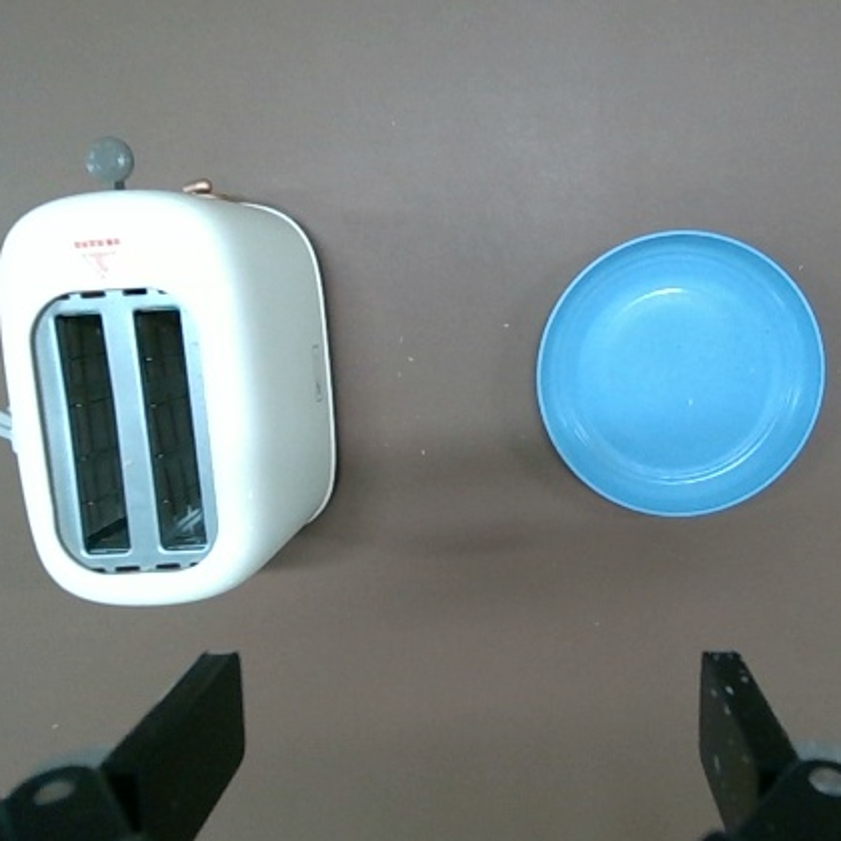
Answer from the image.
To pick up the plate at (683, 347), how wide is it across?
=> 0.198 m
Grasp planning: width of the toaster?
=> 0.185 m
